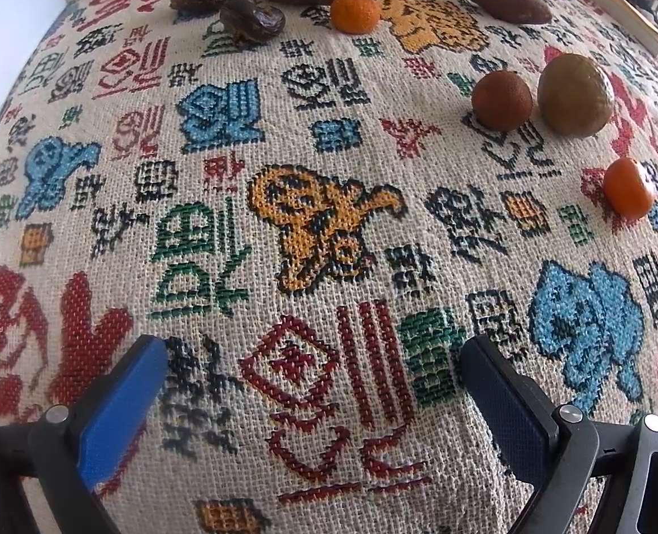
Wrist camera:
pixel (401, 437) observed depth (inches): 4.1
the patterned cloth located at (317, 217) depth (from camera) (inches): 5.3
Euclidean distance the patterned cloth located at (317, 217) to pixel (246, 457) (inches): 3.6
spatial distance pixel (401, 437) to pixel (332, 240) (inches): 3.0
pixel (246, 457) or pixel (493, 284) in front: pixel (246, 457)
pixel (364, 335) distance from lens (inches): 4.6
